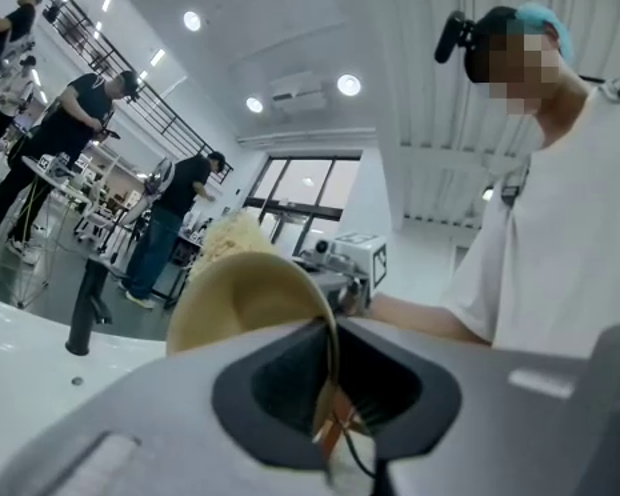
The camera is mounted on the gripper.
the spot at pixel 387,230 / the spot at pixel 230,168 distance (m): 5.706
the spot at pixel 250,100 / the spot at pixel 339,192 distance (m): 3.855
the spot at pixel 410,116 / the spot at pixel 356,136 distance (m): 3.466
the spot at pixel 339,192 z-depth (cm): 513.7
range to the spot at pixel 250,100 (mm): 4892
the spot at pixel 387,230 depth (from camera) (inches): 154.2
